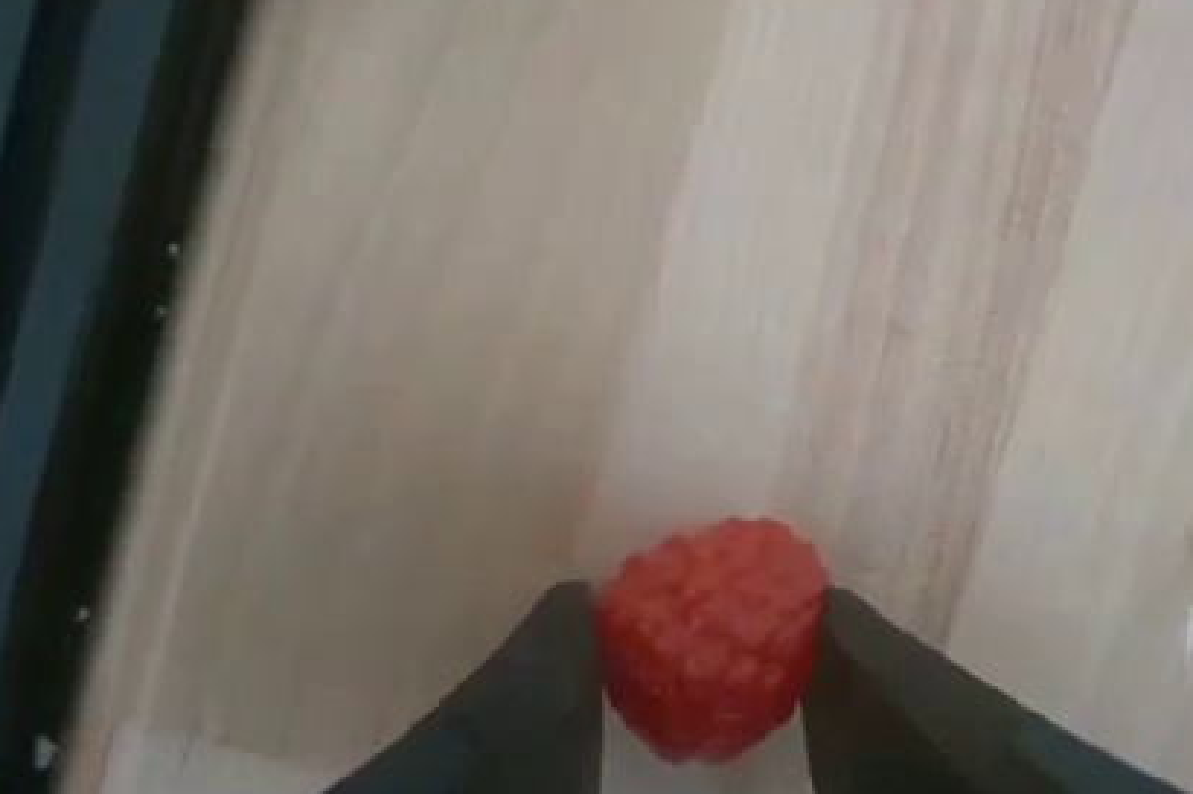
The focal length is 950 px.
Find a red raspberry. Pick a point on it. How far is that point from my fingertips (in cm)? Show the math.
Where the fingertips would meet: pixel (718, 642), depth: about 10.9 cm
Red raspberry: pixel (711, 638), depth: about 9.3 cm
Forward = object depth - fingertip depth = 9.3 - 10.9 = -1.6 cm
Right of the fingertips: about -0.2 cm
Down from the fingertips: about -0.3 cm
Total distance = sqrt(forward^2 + right^2 + down^2) = sqrt((-1.6)^2 + (-0.2)^2 + (-0.3)^2) = 1.6 cm
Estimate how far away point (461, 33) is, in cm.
10.5
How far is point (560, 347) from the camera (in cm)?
10.8
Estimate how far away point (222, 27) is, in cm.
10.3
